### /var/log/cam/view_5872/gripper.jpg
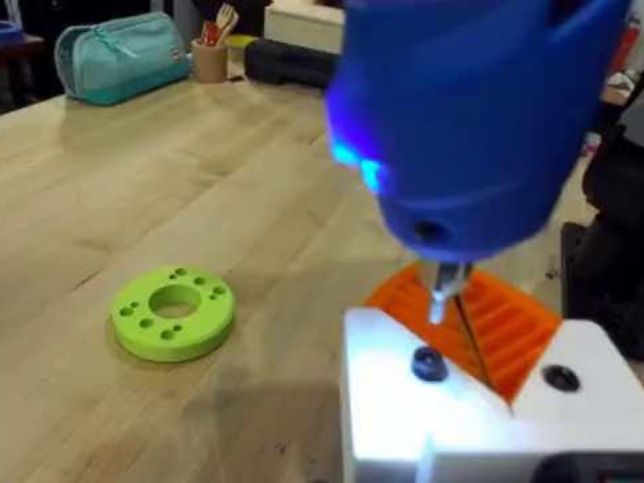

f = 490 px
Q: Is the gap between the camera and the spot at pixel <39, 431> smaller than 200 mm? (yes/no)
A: no
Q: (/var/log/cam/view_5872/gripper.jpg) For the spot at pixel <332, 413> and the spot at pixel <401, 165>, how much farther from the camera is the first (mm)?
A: 220 mm
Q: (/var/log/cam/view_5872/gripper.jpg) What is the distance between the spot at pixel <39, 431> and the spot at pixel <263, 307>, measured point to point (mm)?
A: 172 mm
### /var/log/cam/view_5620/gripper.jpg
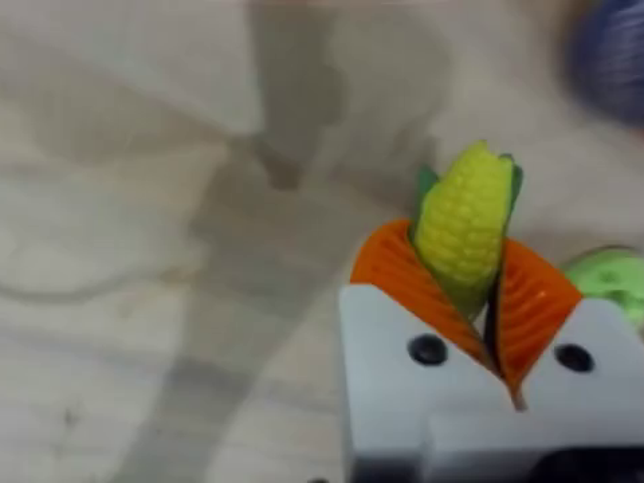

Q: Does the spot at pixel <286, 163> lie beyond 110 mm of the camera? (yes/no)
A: yes
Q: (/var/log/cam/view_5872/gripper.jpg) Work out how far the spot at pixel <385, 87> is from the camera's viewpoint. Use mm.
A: 94 mm
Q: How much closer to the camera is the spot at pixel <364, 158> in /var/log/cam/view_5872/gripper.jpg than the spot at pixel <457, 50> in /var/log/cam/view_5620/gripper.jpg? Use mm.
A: 161 mm
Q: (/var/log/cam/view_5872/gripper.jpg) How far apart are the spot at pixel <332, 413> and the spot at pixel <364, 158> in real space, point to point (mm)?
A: 252 mm
